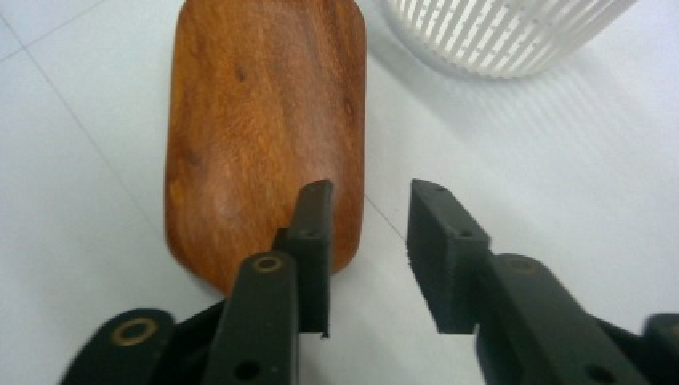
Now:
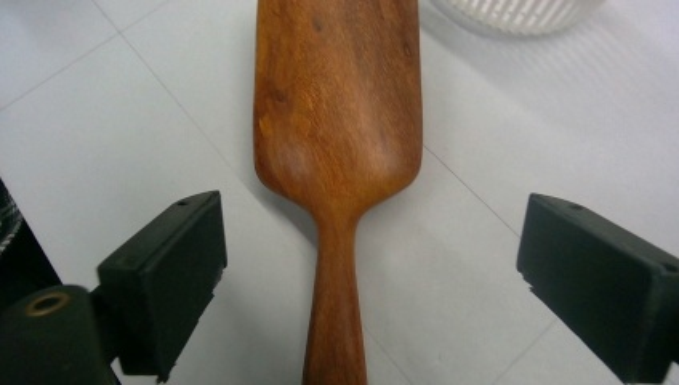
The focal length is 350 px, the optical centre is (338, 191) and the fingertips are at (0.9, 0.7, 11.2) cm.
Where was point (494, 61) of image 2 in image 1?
[457, 106]
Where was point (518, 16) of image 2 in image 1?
[487, 55]
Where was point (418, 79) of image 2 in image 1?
[361, 141]
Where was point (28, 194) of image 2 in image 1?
out of view
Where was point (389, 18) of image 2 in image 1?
[328, 67]
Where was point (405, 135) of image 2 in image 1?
[341, 212]
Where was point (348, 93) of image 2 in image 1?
[273, 161]
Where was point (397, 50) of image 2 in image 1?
[336, 107]
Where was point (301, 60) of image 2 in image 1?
[220, 115]
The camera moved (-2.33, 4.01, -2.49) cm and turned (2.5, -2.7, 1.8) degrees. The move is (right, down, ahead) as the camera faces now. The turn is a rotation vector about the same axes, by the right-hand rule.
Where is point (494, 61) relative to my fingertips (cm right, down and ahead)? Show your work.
Same point in image 1: (457, 106)
Lens distortion: small
Corrected for the turn = (457, 106) rotated by (-2.5, 2.7, -1.8) degrees = (472, 117)
Parallax in y = 117 - 61 = 56 px
Pixels from centre = 117 - 191 = -74 px
Depth = (focal length * move down - pixels from centre * move ahead) / parallax = (350 * 4.01 - (-74) * (-2.49)) / 56 = (1403.5 - 184.26) / 56 = 1219.24 / 56 = 21.8 cm
Right of the camera = (x - centre x) * depth / focal length = (494 - 338) * 21.8 / 350 = 9.7 cm
Down from the camera = (y - centre y) * depth / focal length = (61 - 191) * 21.8 / 350 = -8.1 cm
From the fingertips = (right, down, depth) - fingertips = (9.7, -8.1, 21.8) - (0.9, 0.7, 11.2) = (8.8, -8.8, 10.6) cm
Between the fingers? no
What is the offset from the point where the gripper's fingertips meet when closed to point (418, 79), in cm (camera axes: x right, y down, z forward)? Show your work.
Same point in image 1: (361, 141)
Lens distortion: small
Corrected for the turn = (361, 141) rotated by (-2.5, 2.7, -1.8) degrees = (376, 155)
Parallax in y = 155 - 79 = 76 px
Pixels from centre = 155 - 191 = -36 px
Depth = (focal length * move down - pixels from centre * move ahead) / parallax = (350 * 4.01 - (-36) * (-2.49)) / 76 = (1403.5 - 89.64) / 76 = 1313.86 / 76 = 17.3 cm
Right of the camera = (x - centre x) * depth / focal length = (418 - 338) * 17.3 / 350 = 4.0 cm
Down from the camera = (y - centre y) * depth / focal length = (79 - 191) * 17.3 / 350 = -5.5 cm
From the fingertips = (right, down, depth) - fingertips = (4.0, -5.5, 17.3) - (0.9, 0.7, 11.2) = (3.1, -6.2, 6.1) cm
Between the fingers? no
